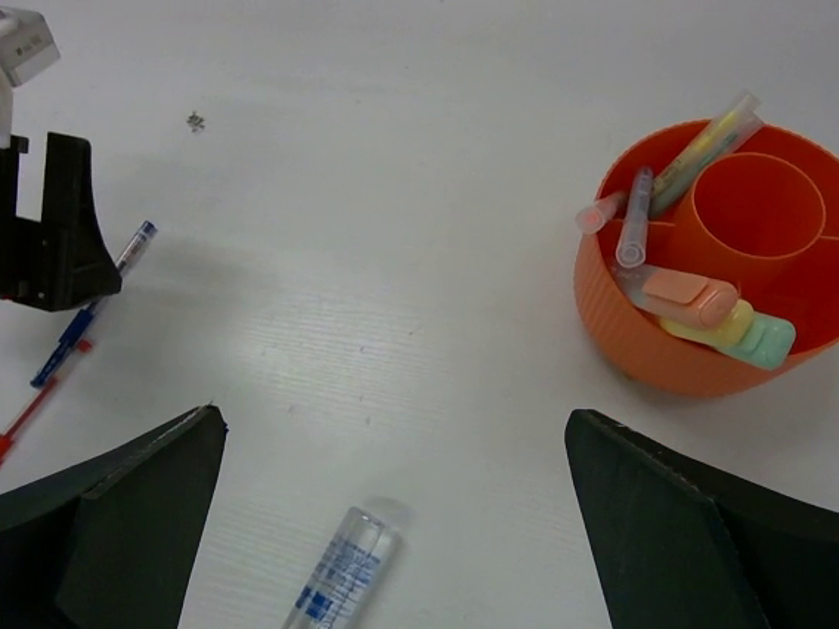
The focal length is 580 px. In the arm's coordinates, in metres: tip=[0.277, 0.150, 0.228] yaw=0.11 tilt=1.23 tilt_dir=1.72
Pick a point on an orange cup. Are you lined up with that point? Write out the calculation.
Orange cup: pixel (752, 213)
Spot straight below the gripper: (431, 506)
Offset right in the picture ~ 0.182 m
Offset up in the picture ~ 0.145 m
Picture right, in the arm's axes = (cos(yaw), sin(yaw)) = (cos(0.11), sin(0.11)) = (0.994, 0.110)
Picture up, in the arm's axes = (-sin(yaw), cos(yaw)) = (-0.110, 0.994)
Move = offset right * picture right + offset up * picture up = 0.182 * (0.994, 0.110) + 0.145 * (-0.110, 0.994) = (0.165, 0.164) m
Goal = tip + move = (0.277, 0.150) + (0.165, 0.164) = (0.442, 0.314) m
Distance to move = sqrt(0.165**2 + 0.164**2) = 0.233 m
Lined up (within 0.02 m)? 0.233 >= 0.02, so no
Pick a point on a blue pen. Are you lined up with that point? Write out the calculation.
Blue pen: pixel (65, 350)
Spot straight below the gripper: (431, 506)
Offset right in the picture ~ -0.262 m
Offset up in the picture ~ 0.109 m
Picture right, in the arm's axes = (cos(yaw), sin(yaw)) = (cos(0.11), sin(0.11)) = (0.994, 0.110)
Picture up, in the arm's axes = (-sin(yaw), cos(yaw)) = (-0.110, 0.994)
Move = offset right * picture right + offset up * picture up = -0.262 * (0.994, 0.110) + 0.109 * (-0.110, 0.994) = (-0.272, 0.080) m
Goal = tip + move = (0.277, 0.150) + (-0.272, 0.080) = (0.005, 0.230) m
Distance to move = sqrt((-0.272)**2 + 0.080**2) = 0.284 m
Lined up (within 0.02 m)? 0.284 >= 0.02, so no
